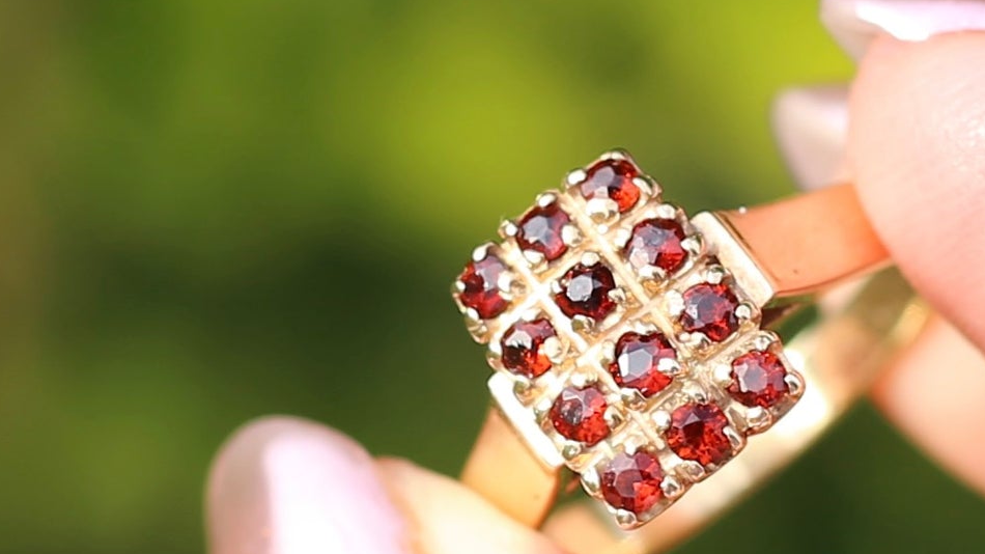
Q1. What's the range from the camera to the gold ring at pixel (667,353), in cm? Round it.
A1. 9

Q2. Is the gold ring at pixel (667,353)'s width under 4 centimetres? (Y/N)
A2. Y

